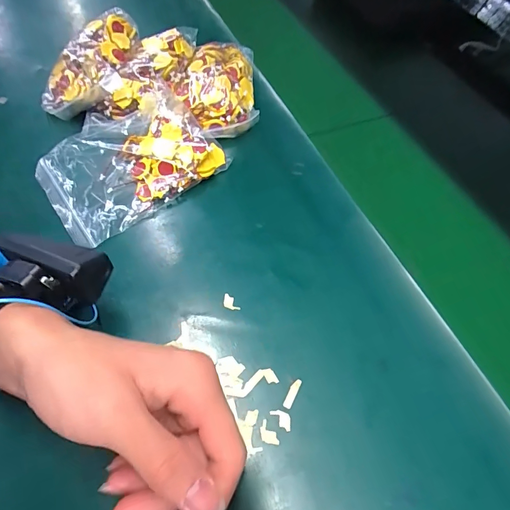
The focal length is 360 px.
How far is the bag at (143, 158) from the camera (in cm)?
36.0
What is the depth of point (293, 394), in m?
0.263
